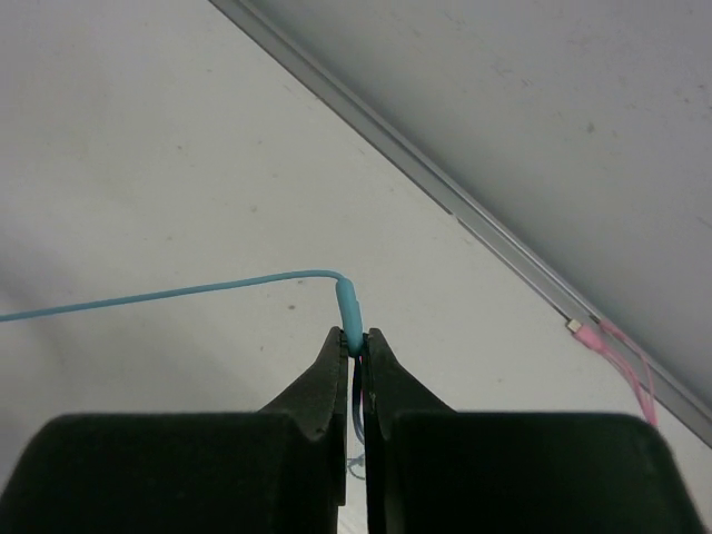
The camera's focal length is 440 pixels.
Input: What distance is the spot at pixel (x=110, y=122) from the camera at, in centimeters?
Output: 42.7 centimeters
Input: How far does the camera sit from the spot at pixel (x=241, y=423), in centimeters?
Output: 3.3 centimeters
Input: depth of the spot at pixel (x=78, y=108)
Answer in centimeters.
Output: 42.4 centimeters
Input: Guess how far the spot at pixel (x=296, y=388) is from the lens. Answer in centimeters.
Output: 9.1 centimeters
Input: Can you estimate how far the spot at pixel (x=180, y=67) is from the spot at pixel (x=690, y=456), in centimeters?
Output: 70.2 centimeters
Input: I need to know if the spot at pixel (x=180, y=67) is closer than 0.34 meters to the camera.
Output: no
